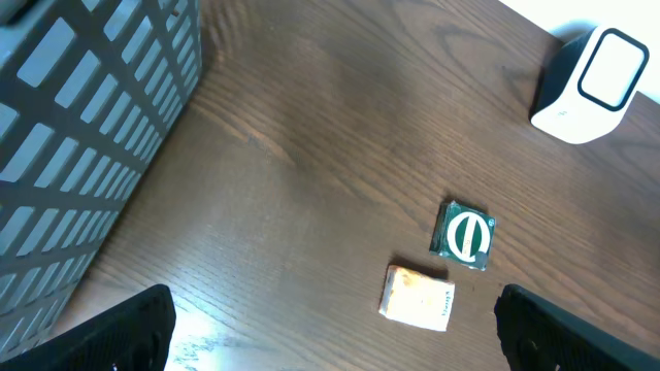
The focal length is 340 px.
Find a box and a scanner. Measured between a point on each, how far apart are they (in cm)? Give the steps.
Box: pixel (419, 299), depth ≈ 35.0 cm
Scanner: pixel (588, 83), depth ≈ 39.7 cm
Difference across the image ≈ 32.4 cm
Depth difference = 39.7 - 35.0 = 4.7 cm
Total distance = sqrt(difference across the image^2 + depth difference^2) = sqrt(32.4^2 + 4.7^2) = 32.7 cm
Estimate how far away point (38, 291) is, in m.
0.224
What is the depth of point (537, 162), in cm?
44.7
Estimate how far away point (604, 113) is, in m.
0.404
